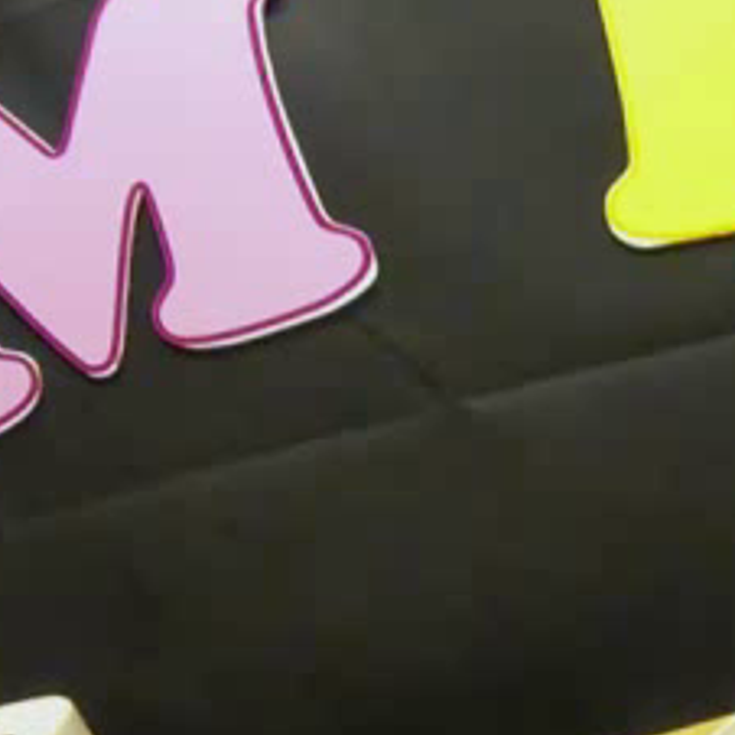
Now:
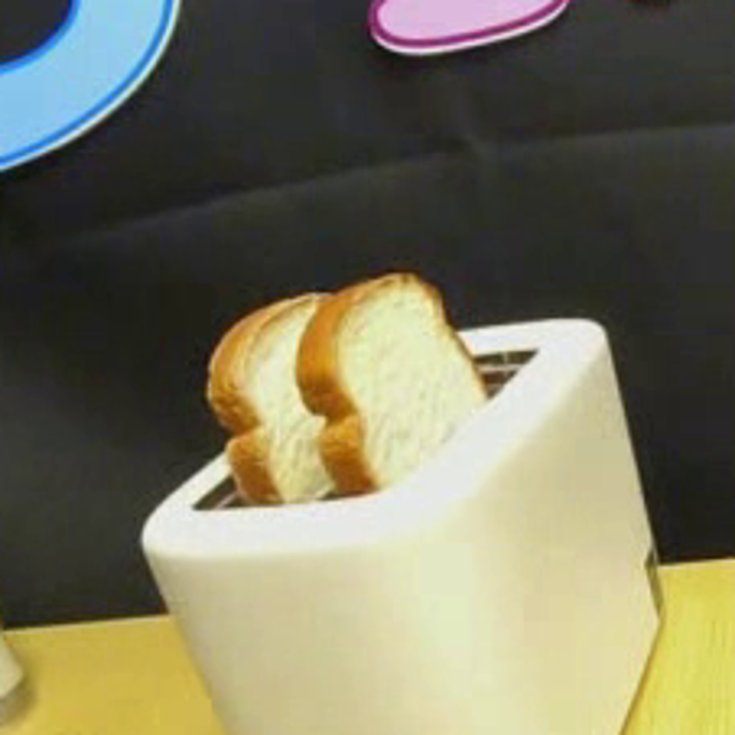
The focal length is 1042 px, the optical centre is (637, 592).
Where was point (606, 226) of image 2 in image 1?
[114, 574]
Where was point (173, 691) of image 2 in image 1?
out of view
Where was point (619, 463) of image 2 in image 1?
out of view
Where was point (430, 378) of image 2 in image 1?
out of view
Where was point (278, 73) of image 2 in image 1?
out of view
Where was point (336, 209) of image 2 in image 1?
out of view
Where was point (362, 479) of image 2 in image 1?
out of view
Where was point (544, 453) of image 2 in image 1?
out of view
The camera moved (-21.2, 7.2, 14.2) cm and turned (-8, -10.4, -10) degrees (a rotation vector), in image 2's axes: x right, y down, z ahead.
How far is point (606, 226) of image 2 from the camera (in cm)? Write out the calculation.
Same point in image 1: (114, 574)
Lens distortion: too large to triangulate
Depth by eye ≈ 55.5 cm
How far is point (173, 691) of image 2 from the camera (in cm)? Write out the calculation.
Same point in image 1: out of view, so can't triangulate
Depth by eye ≈ 52.3 cm
